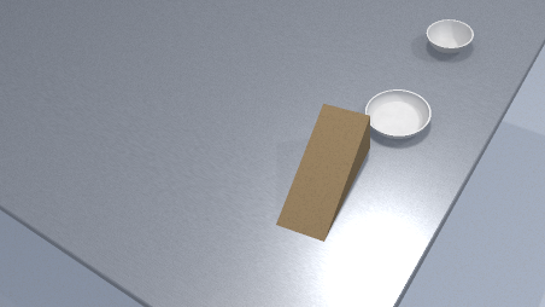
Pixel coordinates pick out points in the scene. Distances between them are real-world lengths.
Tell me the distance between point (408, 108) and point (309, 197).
273 mm
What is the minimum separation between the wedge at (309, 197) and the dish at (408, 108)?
23 mm
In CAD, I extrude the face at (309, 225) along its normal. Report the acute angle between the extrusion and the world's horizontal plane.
68 degrees
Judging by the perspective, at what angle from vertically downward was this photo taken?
41 degrees
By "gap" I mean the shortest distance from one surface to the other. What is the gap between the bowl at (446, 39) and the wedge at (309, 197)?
271 mm
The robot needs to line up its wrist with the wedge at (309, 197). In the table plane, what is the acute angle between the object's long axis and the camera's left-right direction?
63 degrees
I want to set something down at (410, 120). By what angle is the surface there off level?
0 degrees
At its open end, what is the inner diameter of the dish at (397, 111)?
110 mm
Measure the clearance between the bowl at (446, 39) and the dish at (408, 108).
133 mm
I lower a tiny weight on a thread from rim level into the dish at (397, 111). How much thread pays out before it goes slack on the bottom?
18 mm
